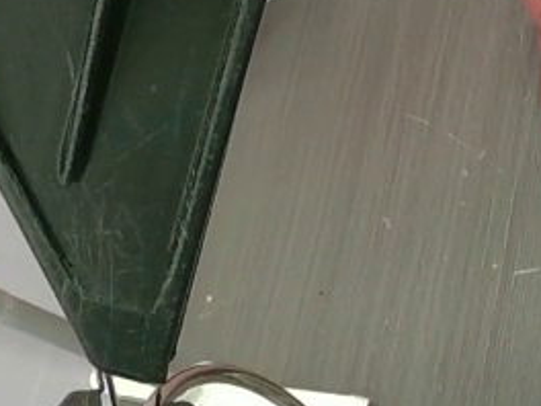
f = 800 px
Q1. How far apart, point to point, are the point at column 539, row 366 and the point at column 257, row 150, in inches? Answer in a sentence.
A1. The distance is about 15.7in.

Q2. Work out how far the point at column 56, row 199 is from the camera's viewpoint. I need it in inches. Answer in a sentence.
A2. It's 5.0in away.

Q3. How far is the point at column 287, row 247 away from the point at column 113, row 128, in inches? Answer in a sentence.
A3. It comes to 24.6in.

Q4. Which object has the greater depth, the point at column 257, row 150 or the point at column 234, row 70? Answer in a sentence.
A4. I think the point at column 257, row 150.

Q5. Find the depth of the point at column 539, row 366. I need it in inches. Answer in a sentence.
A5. That's 21.0in.

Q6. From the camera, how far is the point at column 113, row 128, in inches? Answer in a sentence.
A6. The camera is 5.1in from the point at column 113, row 128.

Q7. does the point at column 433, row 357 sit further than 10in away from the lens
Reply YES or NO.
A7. YES

